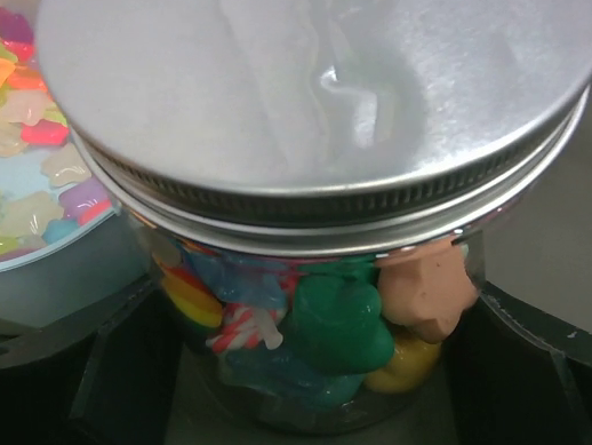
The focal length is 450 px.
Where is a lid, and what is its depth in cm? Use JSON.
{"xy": [264, 80], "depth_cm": 6.5}
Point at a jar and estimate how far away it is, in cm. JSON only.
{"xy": [318, 125], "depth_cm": 6.1}
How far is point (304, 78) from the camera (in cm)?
6.5
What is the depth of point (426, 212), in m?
0.062
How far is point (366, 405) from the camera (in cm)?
10.8
